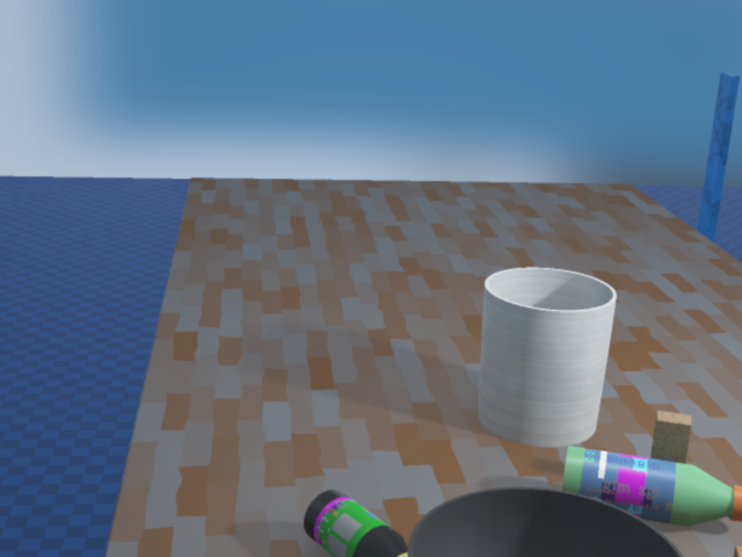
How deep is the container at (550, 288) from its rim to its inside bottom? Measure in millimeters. Approx. 141 millimeters.
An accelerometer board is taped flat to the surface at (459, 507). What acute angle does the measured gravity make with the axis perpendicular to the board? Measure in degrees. Approx. 84°.
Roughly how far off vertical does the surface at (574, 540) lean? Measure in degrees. Approx. 25°.
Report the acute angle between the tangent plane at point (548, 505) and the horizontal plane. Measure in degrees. Approx. 81°.
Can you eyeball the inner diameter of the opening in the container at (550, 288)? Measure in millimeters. Approx. 126 millimeters.
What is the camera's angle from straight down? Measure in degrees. Approx. 71°.
